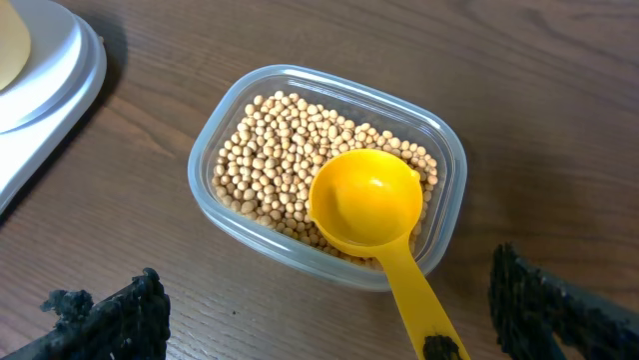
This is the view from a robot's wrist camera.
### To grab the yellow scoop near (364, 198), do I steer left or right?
right

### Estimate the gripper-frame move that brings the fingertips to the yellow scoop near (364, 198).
right by 3.1 cm / down by 3.0 cm / forward by 11.8 cm

